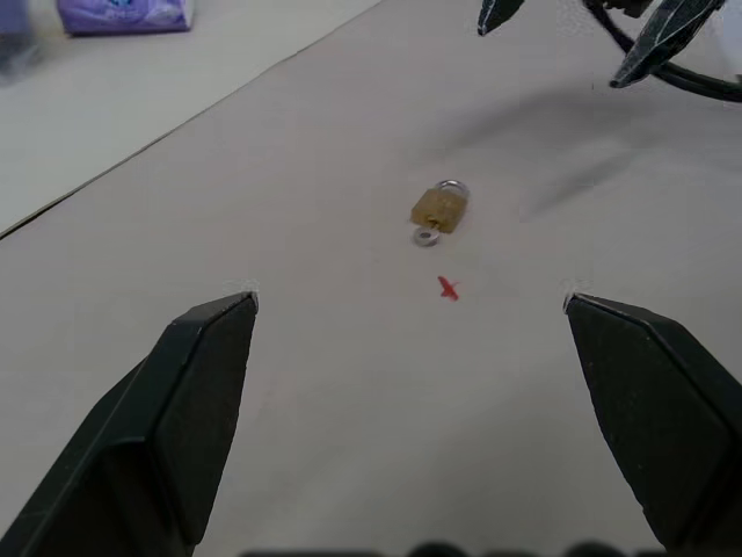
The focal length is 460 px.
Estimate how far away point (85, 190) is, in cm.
29.3
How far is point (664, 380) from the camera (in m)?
0.070
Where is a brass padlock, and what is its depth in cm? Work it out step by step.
Position in the image: (438, 209)
Edges: (420, 198), (463, 210)
Size in the image = sqrt((463 - 420)^2 + (210 - 198)^2) = 45 px
Physical size ≈ 2.6 cm
Distance = focal length * physical size / size in the image = 460 * 2.6 / 45 = 26.6 cm
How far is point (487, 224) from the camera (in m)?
0.258
